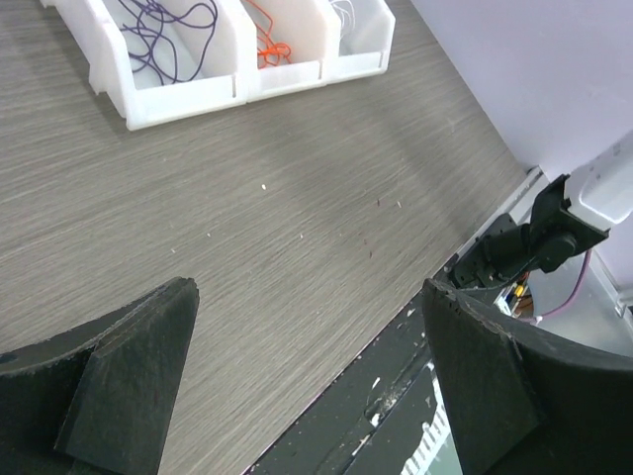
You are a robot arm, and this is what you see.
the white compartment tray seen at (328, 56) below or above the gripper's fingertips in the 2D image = above
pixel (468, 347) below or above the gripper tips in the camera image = below
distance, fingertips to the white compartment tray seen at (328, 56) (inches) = 14.3
